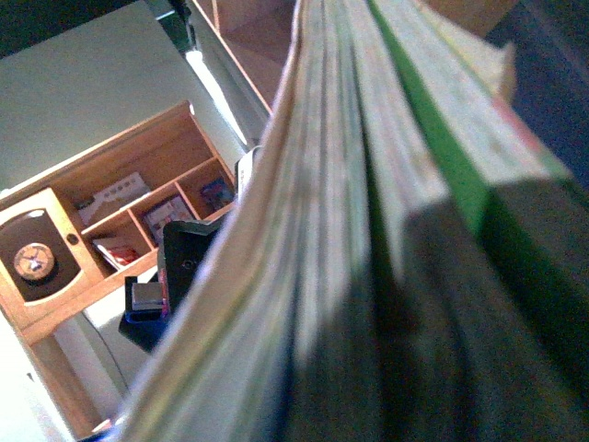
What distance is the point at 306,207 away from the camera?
6.8 cm

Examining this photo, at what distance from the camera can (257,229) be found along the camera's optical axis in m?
0.07

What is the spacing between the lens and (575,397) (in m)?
0.06

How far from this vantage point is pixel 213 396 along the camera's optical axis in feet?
0.19

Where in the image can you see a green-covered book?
(465, 184)

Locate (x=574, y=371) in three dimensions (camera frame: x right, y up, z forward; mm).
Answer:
(48, -25, 62)

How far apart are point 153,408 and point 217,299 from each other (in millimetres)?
19

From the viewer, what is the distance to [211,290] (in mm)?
61

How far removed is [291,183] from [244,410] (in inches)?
1.55

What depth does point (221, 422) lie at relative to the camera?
57mm

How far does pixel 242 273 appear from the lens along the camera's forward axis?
63 millimetres

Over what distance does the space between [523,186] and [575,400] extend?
38mm

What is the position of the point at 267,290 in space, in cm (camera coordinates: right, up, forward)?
(-0.5, -1.1, 6.3)

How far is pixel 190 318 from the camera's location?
5.9 cm
